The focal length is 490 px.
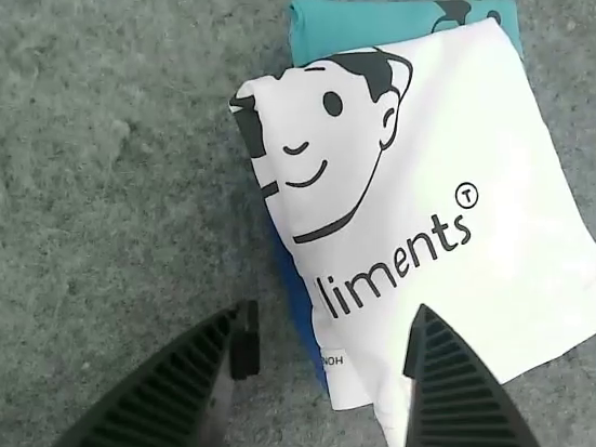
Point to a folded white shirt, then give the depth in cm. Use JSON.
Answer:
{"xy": [426, 225], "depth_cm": 21.4}

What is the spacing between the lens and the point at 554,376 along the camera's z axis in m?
0.30

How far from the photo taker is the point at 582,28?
347 millimetres

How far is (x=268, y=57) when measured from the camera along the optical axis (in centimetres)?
26.9

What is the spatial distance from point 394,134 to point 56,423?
0.20m

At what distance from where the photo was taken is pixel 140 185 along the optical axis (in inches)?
9.41

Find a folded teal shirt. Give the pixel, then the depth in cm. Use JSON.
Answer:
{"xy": [372, 21], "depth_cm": 26.4}

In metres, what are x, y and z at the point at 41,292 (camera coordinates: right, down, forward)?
(-0.115, 0.031, 0.219)

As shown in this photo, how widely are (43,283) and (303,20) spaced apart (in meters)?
0.17

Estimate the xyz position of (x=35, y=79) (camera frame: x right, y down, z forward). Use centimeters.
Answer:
(-12.3, -6.7, 23.1)

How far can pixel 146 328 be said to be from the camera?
9.09 inches

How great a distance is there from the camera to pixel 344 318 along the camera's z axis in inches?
7.90

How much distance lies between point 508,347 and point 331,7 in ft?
0.61

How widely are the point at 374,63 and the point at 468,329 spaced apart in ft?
0.41

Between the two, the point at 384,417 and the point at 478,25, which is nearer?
the point at 384,417

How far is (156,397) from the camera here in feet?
0.31

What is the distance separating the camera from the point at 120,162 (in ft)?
0.78

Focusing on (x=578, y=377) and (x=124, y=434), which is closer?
(x=124, y=434)

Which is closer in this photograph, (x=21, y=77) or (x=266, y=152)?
(x=266, y=152)
